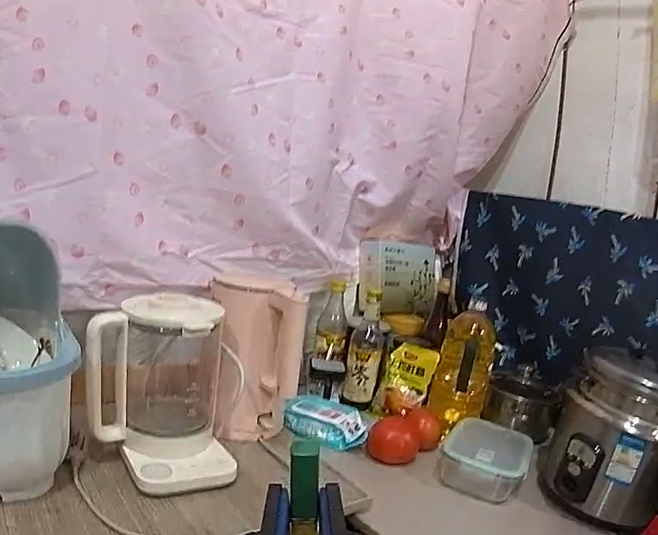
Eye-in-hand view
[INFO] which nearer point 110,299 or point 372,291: Point 110,299
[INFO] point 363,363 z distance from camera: 99.7 cm
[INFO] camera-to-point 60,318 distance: 55.2 cm
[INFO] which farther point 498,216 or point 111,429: Point 498,216
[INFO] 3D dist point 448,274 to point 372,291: 29.6 cm
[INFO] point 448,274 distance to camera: 130.5 cm
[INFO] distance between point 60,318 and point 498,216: 98.4 cm
